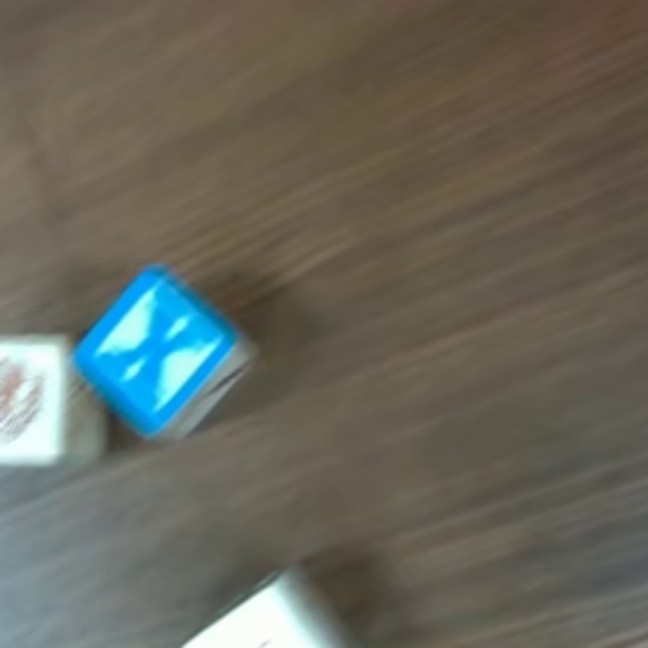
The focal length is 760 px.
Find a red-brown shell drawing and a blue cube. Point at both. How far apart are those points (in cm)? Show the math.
Red-brown shell drawing: at (10, 388), depth ≈ 19.0 cm
Blue cube: at (163, 353), depth ≈ 18.2 cm
Difference in the image plane ≈ 3.9 cm
Depth difference = 19.0 - 18.2 = 0.8 cm
Total distance = sqrt(difference in the image plane^2 + depth difference^2) = sqrt(3.9^2 + 0.8^2) = 4.0 cm
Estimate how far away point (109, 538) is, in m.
0.215
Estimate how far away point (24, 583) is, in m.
0.220
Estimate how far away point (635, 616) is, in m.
0.189
